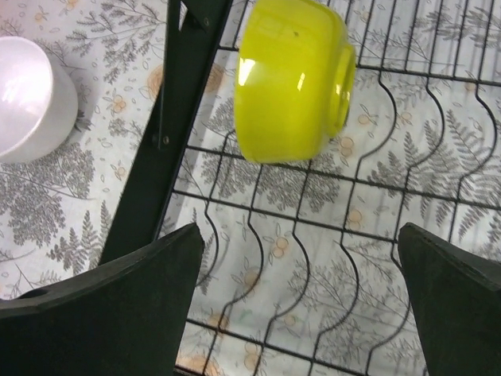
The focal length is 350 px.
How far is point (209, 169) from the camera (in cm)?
29.5
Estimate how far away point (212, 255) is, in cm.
28.0
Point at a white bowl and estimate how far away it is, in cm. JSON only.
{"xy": [17, 87], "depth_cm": 33.2}
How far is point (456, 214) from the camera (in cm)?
25.6
